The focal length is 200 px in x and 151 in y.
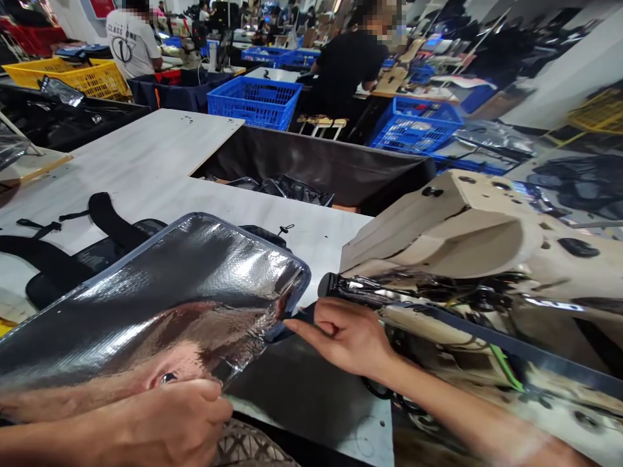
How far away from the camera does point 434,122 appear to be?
1994 millimetres

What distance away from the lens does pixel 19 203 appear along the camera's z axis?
1.124ft

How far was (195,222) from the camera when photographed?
300 millimetres

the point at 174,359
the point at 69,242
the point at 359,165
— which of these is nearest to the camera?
the point at 174,359

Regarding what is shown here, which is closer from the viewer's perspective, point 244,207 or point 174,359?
point 174,359

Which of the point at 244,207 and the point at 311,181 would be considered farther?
the point at 311,181

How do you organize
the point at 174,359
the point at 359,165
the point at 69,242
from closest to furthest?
the point at 174,359
the point at 69,242
the point at 359,165

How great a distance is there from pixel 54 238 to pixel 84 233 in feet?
0.258

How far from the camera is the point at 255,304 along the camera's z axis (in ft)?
0.892

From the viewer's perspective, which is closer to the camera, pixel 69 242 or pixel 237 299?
pixel 237 299

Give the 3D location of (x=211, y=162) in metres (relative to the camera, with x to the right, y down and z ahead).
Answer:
(-0.758, -0.755, 1.418)

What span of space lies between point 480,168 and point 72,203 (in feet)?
9.491

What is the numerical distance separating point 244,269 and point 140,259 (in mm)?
160

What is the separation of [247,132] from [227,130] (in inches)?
6.28

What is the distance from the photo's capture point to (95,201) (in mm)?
449

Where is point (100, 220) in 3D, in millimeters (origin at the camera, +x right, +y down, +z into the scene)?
(-604, -51, 415)

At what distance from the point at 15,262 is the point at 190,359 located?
0.543m

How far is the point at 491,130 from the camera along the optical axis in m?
2.394

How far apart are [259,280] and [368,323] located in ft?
0.464

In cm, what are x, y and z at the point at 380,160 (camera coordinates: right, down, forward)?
(37.0, -58.4, 145.3)

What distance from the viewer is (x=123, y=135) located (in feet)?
2.603

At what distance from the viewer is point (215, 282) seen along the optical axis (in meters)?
0.251

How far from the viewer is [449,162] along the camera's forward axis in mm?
2353
